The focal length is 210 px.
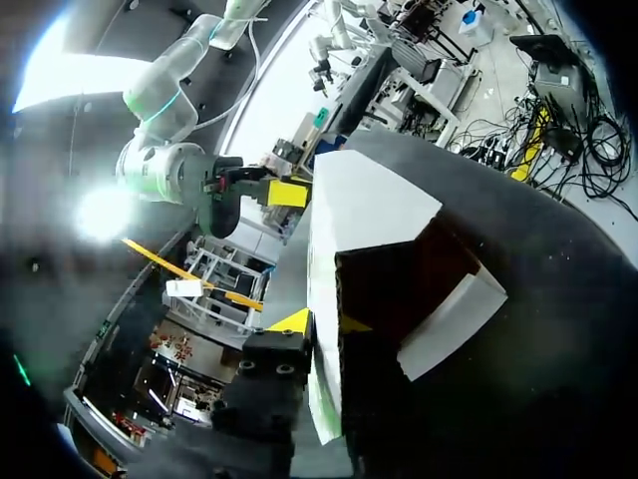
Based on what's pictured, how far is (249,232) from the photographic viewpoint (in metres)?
4.557

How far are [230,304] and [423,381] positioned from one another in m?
3.274

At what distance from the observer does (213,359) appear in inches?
130.13

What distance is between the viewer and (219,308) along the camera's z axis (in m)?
2.791

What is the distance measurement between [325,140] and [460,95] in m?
3.363

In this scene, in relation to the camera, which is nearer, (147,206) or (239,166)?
(239,166)

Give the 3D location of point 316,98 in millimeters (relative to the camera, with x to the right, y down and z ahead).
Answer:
(-93, -2969, 3906)

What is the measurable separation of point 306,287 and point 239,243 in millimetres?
4033

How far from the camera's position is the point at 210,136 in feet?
12.863

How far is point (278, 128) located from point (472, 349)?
16.235 feet

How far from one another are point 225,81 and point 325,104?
7.524ft

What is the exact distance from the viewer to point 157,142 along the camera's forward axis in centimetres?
26.5

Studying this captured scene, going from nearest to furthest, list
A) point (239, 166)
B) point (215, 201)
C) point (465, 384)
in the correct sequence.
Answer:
point (465, 384)
point (215, 201)
point (239, 166)

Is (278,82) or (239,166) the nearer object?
(239,166)

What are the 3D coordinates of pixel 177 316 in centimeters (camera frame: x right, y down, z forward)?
(-233.1, 134.2, 267.2)

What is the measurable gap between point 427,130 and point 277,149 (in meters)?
3.500

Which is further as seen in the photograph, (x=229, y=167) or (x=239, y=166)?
(x=239, y=166)

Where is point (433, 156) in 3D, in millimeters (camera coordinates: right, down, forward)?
(110, -77, 175)

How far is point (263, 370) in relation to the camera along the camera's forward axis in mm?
62

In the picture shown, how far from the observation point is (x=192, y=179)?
23.3cm

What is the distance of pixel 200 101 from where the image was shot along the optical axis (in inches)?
122.77

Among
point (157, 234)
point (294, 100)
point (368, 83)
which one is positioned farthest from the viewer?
point (294, 100)

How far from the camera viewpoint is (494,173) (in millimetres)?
100
